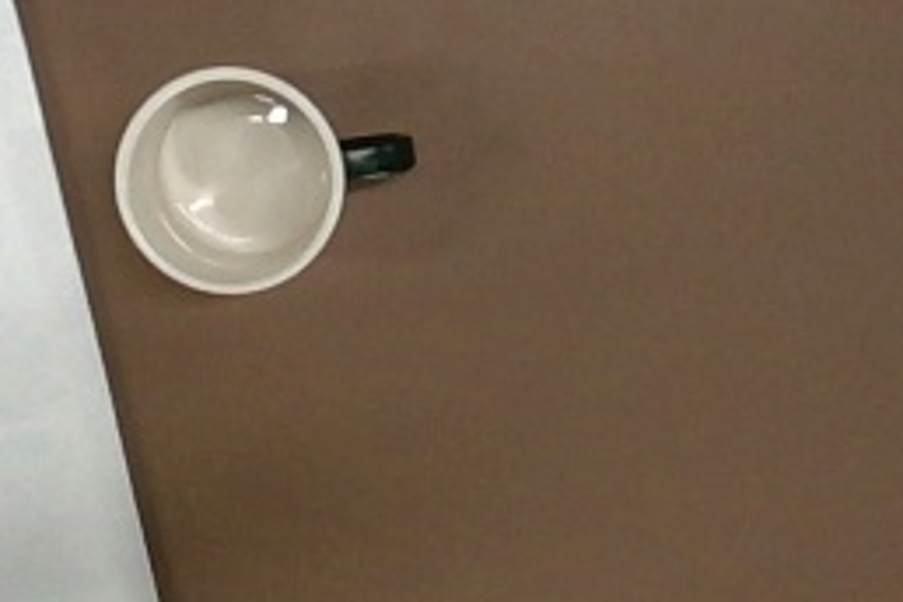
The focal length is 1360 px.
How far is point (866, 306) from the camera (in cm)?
66.9
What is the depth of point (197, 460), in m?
0.677
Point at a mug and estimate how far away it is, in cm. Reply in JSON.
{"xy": [236, 173], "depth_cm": 65.3}
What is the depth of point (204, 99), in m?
0.646
